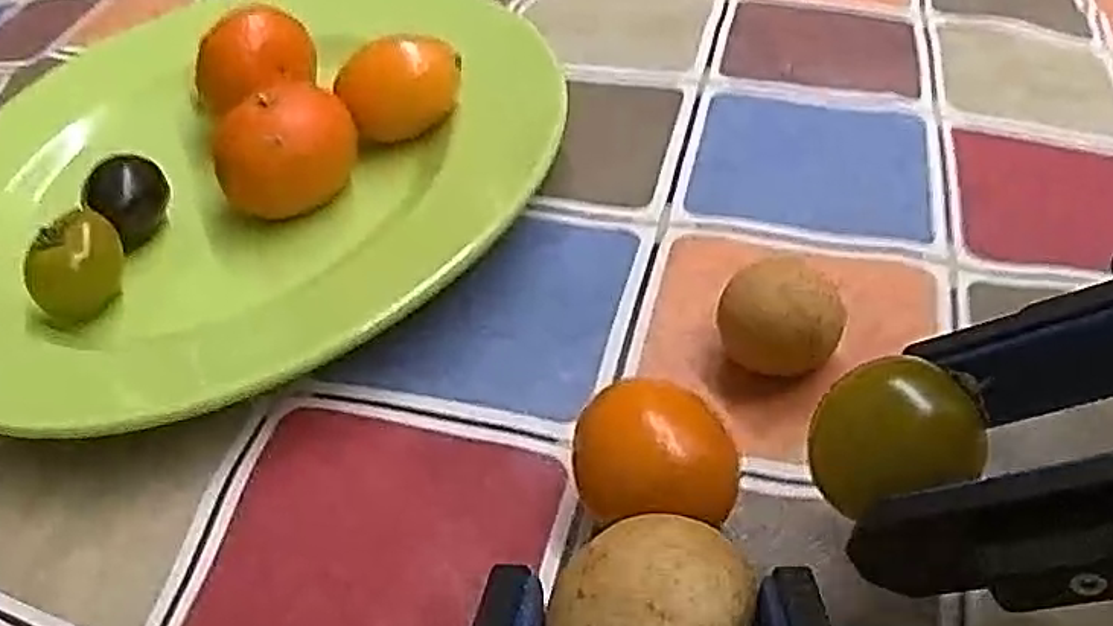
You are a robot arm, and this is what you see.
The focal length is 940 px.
Keeping the green tomato at (897,434) where it is, which way must the green plate at (387,297) be moved to reach it, right or left?
Answer: right
Is the small tan fruit at (778,316) narrow enough for fingers limited to a 1 cm opening? Return a boolean.
Answer: false
Using the larger tan fruit at (653,613) as the baseline, is the green plate at (387,297) farther from the camera or closer to it?
Answer: farther
Across the image, toward the green plate at (387,297), which way does the small tan fruit at (778,316) need to go? Left or right?
Answer: left
Imagine someone sliding the larger tan fruit at (653,613) over to the green plate at (387,297). Right or left, in the image?
Answer: left
Imagine the robot picked up the small tan fruit at (778,316) and placed it at the larger tan fruit at (653,613). Would it have moved the object closer to the camera or farther from the camera?
Answer: closer
